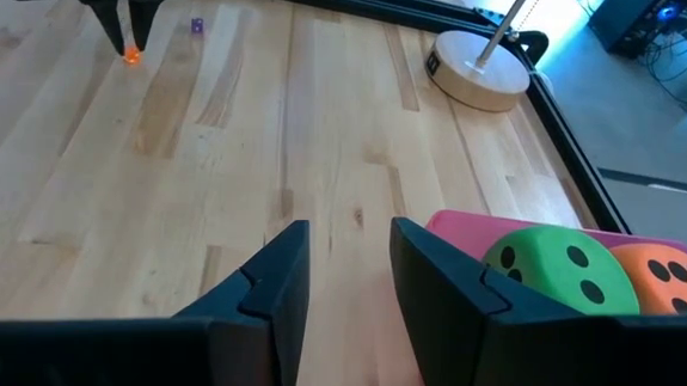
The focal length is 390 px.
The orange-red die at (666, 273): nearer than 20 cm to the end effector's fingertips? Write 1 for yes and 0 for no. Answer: 0
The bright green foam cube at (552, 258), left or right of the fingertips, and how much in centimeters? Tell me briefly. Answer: 15.0 cm to the right, more or less.
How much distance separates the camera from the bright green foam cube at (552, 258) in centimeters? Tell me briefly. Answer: Maybe 26.8 cm.
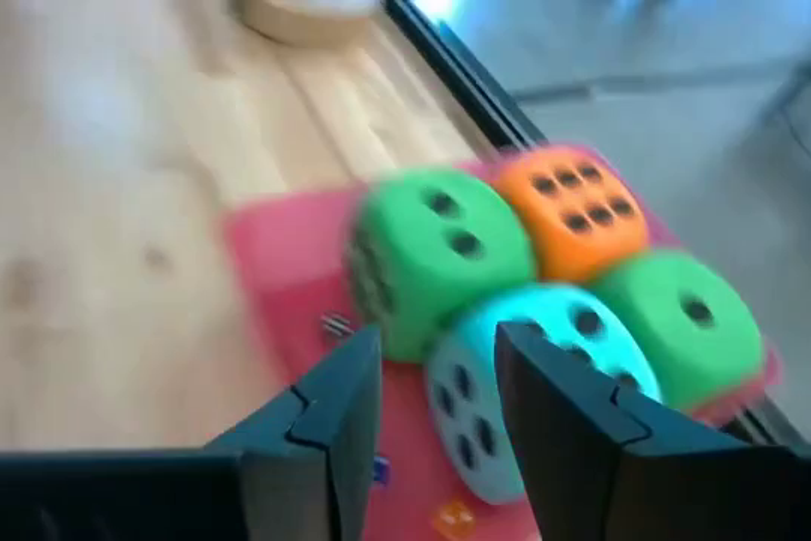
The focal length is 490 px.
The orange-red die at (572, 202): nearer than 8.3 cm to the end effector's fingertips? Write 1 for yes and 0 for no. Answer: 0
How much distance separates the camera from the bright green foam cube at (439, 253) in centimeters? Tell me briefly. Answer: Maybe 23.0 cm.
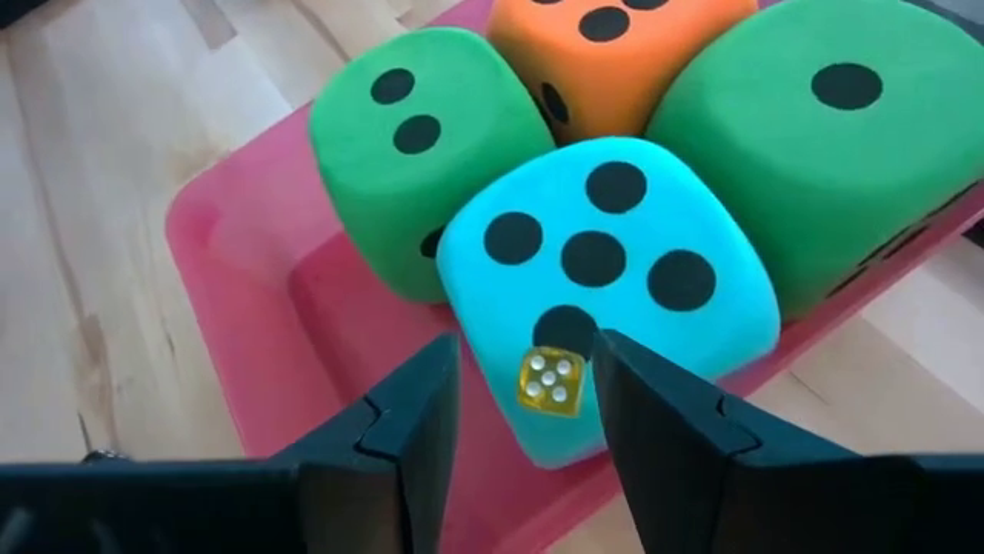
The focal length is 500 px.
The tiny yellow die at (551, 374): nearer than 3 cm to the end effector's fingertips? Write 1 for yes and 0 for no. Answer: 1
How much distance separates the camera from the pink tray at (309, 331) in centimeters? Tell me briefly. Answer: Maybe 24.1 cm.
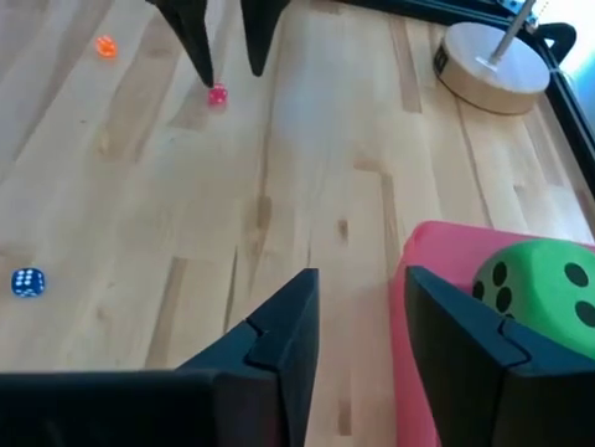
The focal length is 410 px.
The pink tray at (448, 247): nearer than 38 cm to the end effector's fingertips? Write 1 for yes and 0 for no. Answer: 1
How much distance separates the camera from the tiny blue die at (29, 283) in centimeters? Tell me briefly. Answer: Maybe 24.8 cm.
